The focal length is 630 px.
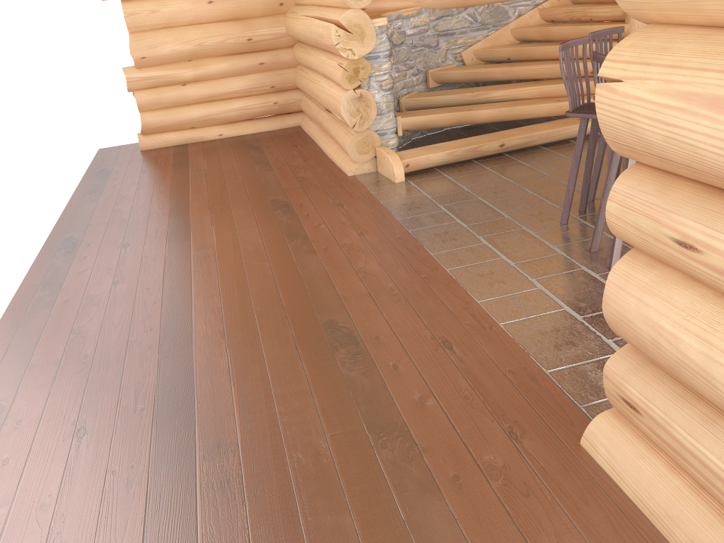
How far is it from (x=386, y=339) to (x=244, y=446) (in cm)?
107

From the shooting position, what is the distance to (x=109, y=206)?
660 centimetres

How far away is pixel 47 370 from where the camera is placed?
145 inches

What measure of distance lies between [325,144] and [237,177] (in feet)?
3.98

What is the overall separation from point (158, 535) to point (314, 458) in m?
0.69

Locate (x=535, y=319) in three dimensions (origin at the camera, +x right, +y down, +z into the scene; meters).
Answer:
(1.00, 0.27, 3.60)

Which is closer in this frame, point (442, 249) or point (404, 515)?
point (404, 515)

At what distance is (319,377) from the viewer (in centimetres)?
331

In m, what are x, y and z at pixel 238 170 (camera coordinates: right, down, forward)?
(-1.45, -1.18, 7.36)

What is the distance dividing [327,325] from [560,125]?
14.1ft

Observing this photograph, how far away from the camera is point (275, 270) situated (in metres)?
4.63

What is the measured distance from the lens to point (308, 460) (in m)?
2.74

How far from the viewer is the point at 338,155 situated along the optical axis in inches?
279

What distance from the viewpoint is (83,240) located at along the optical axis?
225 inches

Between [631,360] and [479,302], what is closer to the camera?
[631,360]

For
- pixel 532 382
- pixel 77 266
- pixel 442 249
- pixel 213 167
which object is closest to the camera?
pixel 532 382

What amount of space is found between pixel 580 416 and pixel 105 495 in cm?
210

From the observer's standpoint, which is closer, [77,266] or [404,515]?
[404,515]

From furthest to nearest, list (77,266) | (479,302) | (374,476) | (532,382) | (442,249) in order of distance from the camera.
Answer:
1. (77,266)
2. (442,249)
3. (479,302)
4. (532,382)
5. (374,476)

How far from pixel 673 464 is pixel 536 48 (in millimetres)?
6141

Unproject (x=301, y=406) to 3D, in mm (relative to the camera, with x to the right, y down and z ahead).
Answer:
(-299, 666, 3099)

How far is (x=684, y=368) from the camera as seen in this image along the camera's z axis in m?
2.00

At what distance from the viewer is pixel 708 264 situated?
6.04 ft
